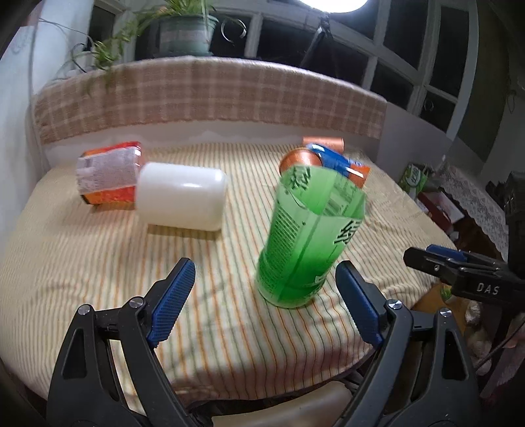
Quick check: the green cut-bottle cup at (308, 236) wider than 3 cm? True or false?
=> True.
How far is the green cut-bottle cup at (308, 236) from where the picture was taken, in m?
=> Depth: 0.115 m.
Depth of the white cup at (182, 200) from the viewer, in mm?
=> Its depth is about 190 mm.
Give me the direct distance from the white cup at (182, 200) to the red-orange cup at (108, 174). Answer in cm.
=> approx 11.7 cm
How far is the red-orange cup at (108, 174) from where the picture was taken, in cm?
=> 19.5 cm.
